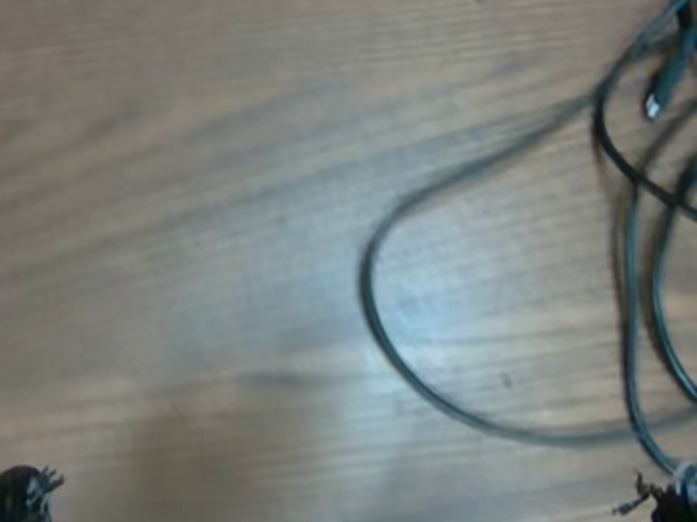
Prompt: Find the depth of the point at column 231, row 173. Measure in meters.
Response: 0.279 meters

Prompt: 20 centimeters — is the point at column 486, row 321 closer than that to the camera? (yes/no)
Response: No

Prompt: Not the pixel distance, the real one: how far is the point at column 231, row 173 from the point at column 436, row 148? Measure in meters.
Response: 0.093 meters

